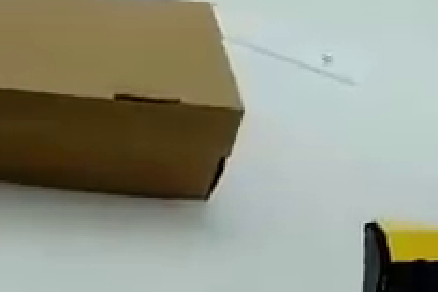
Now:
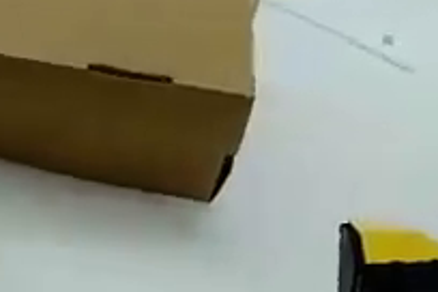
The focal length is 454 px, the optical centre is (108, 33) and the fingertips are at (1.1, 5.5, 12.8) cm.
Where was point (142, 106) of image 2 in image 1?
[154, 125]
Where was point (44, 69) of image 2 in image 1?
[68, 102]
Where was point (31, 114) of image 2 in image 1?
[54, 141]
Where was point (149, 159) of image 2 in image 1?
[155, 169]
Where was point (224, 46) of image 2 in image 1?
[209, 73]
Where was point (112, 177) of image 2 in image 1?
[120, 188]
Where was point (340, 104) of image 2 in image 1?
[295, 115]
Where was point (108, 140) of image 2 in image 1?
[121, 156]
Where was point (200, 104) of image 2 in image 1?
[200, 119]
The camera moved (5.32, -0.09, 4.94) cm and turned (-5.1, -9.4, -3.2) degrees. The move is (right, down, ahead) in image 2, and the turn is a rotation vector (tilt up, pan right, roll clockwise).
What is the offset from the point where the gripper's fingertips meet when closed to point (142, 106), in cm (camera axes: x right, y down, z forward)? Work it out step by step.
Match in image 1: (154, 125)
Lens distortion: small
With the camera's turn undone = (154, 125) rotated by (5.1, 9.4, 3.2) degrees = (226, 90)
Disparity in x = 226 − 142 = 84 px
Pixels from centre = 226 − 108 = 118 px
Depth = (focal length × move right − pixels from centre × move ahead) / disparity = (454 × 5.32 − 118 × 4.94) / 84 = (2415.28 − 582.92) / 84 = 1832.36 / 84 = 21.8 cm
Right of the camera = (x − centre x) × depth / focal length = (142 − 108) × 21.8 / 454 = 1.6 cm
Down from the camera = (y − centre y) × depth / focal length = (106 − 33) × 21.8 / 454 = 3.5 cm
Offset = (right, down, depth) − fingertips = (1.6, 3.5, 21.8) − (1.1, 5.5, 12.8) = (0.5, -2.0, 9.0) cm
Would closing now pinch that exact spot? no
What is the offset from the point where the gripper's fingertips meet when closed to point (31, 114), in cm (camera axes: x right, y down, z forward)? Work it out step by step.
Match in image 1: (54, 141)
Lens distortion: small
With the camera's turn undone = (54, 141) rotated by (5.1, 9.4, 3.2) degrees = (124, 97)
Disparity in x = 124 − 31 = 93 px
Pixels from centre = 124 − 108 = 16 px
Depth = (focal length × move right − pixels from centre × move ahead) / disparity = (454 × 5.32 − 16 × 4.94) / 93 = (2415.28 − 79.04) / 93 = 2336.24 / 93 = 25.1 cm
Right of the camera ≈ -4.4 cm
Down from the camera ≈ 4.6 cm
Offset = (right, down, depth) − fingertips = (-4.4, 4.6, 25.1) − (1.1, 5.5, 12.8) = (-5.5, -0.9, 12.3) cm
Would closing now pinch that exact spot? no
